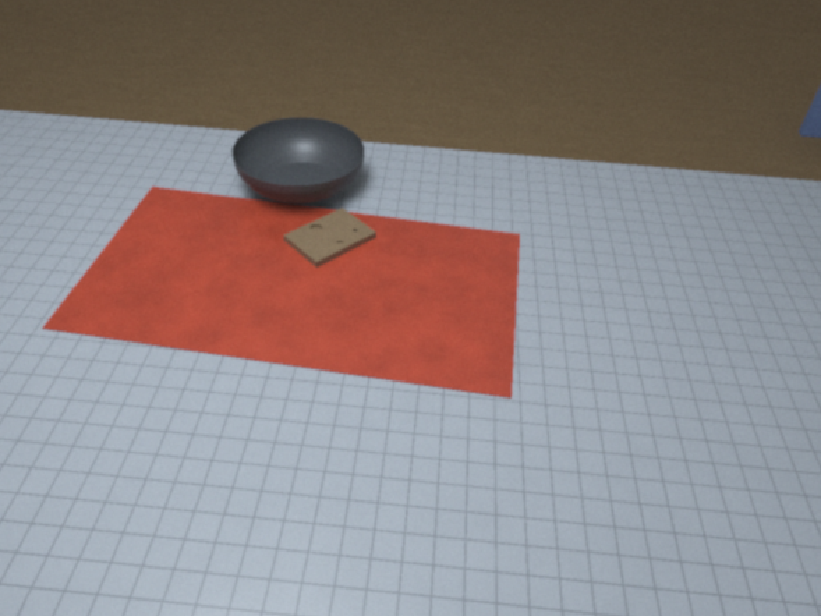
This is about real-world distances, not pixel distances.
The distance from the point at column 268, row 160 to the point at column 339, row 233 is 10.1 inches.
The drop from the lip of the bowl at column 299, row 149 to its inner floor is 2.6 inches.
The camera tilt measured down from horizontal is 43°.
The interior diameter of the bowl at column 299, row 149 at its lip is 8.9 inches.
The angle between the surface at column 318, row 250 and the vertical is 89°.
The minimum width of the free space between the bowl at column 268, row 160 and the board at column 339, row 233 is 1.0 inches.
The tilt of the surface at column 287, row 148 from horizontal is 41°.
